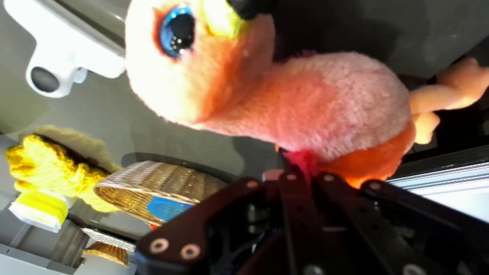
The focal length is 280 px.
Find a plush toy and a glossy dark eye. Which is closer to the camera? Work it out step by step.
Plush toy: at (328, 105), depth ≈ 13.6 cm
Glossy dark eye: at (178, 21), depth ≈ 10.9 cm
Comparison: 10.9 < 13.6
Answer: glossy dark eye
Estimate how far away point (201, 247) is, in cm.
8.7
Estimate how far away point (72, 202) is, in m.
0.780
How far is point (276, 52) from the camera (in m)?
0.190
